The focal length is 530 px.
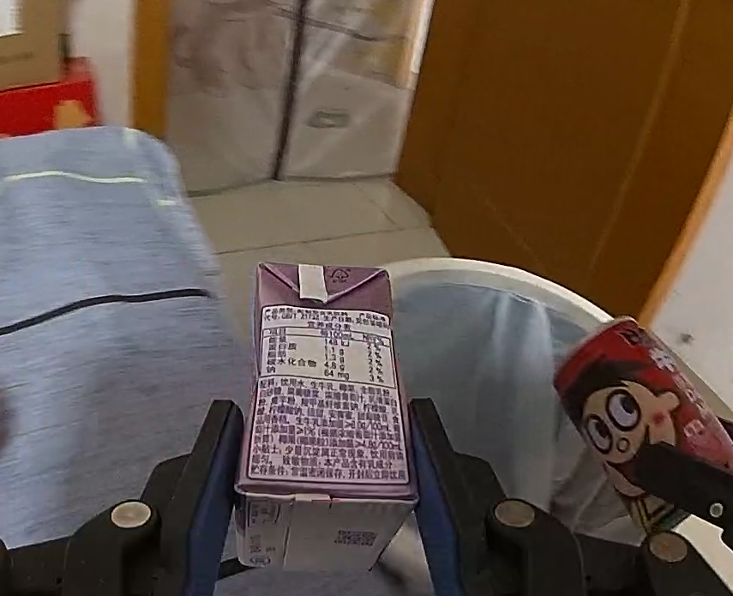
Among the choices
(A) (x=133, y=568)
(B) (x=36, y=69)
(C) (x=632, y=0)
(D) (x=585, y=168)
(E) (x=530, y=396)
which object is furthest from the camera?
(D) (x=585, y=168)

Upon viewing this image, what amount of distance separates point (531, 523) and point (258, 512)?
0.178ft

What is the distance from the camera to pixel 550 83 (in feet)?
3.011

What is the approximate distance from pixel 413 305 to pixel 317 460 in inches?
10.29

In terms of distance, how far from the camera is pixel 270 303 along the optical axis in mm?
126

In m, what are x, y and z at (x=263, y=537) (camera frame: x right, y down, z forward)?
(-0.022, 0.054, 0.109)

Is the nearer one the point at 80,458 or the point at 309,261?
the point at 80,458

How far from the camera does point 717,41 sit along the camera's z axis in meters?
0.528

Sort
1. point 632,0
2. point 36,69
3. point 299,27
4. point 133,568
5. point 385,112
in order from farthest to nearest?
point 385,112
point 299,27
point 632,0
point 36,69
point 133,568

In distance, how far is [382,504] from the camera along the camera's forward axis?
9.9 centimetres

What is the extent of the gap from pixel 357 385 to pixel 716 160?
2.246ft

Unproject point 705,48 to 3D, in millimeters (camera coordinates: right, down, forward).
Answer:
(472, -331, 553)

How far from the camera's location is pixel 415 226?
146.3 centimetres

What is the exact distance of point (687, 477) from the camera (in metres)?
0.146

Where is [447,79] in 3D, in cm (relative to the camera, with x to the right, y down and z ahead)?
(22.5, -58.5, 132.6)

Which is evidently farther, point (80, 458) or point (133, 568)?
point (80, 458)

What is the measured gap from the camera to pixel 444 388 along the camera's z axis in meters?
0.390

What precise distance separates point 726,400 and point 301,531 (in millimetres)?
1210

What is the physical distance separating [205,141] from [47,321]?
117.5 cm

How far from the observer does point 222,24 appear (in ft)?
3.665

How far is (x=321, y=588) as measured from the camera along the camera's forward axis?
174 mm

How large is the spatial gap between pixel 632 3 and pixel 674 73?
0.157m

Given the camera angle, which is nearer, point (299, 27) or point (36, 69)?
point (36, 69)
